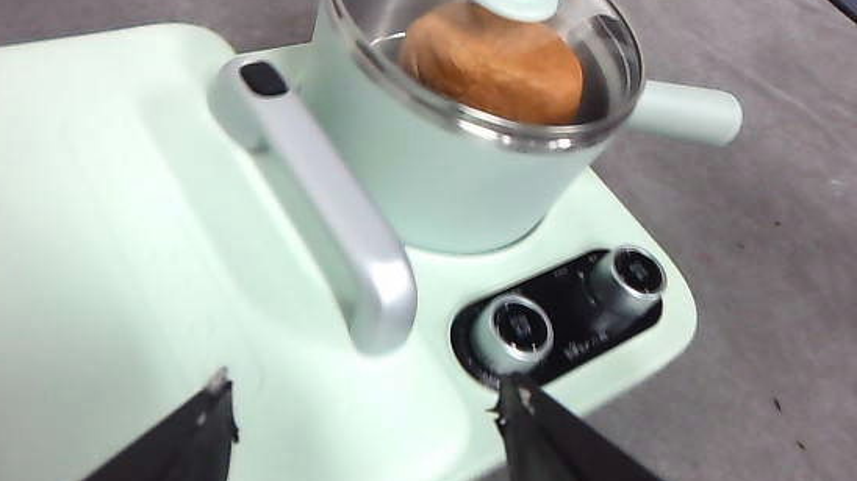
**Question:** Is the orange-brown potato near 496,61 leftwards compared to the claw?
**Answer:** no

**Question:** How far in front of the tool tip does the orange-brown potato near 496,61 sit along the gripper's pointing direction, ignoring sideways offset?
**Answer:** 9 in

